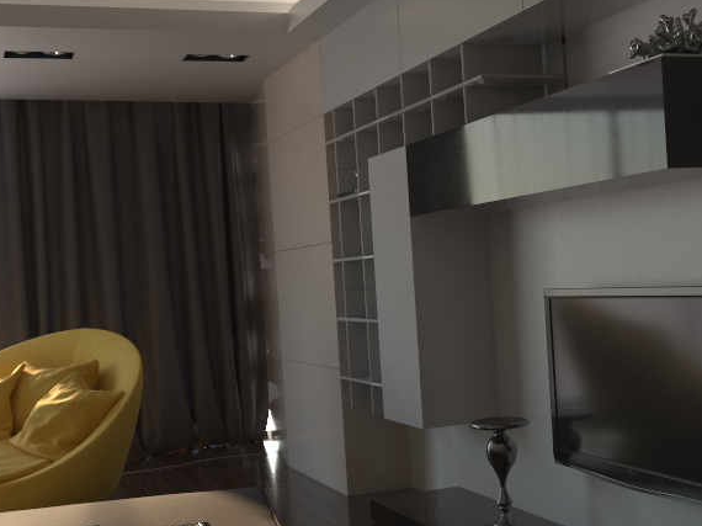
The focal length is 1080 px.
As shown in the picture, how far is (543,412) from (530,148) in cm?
131

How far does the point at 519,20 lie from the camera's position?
395 cm

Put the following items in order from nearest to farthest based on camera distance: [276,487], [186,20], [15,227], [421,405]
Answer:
[421,405], [186,20], [276,487], [15,227]

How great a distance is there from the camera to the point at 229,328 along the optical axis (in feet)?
26.0

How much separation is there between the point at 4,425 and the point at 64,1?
2202mm

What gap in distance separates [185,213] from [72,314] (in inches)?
41.7

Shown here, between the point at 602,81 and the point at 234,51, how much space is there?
3.18 metres

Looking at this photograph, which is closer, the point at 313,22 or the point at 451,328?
the point at 451,328

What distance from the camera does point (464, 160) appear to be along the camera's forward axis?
431cm

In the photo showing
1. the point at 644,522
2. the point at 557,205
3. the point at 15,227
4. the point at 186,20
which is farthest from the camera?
the point at 15,227

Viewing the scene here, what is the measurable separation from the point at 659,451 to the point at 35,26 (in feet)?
11.7

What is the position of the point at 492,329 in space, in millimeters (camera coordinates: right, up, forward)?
(655, -309, 4995)

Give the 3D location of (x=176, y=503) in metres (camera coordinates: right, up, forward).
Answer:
(-0.62, -0.86, 3.86)

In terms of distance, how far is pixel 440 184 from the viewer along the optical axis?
454 centimetres

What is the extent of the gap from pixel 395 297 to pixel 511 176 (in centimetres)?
129

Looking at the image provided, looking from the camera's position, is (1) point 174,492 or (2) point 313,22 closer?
(2) point 313,22

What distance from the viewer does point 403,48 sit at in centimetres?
484

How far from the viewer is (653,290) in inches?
140

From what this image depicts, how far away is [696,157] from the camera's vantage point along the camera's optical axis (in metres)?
3.10

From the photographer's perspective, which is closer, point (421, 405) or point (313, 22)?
point (421, 405)

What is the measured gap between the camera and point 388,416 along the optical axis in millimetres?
5263

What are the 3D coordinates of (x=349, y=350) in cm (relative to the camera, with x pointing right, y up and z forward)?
(-1, -47, 577)

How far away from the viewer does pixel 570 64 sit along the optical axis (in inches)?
167
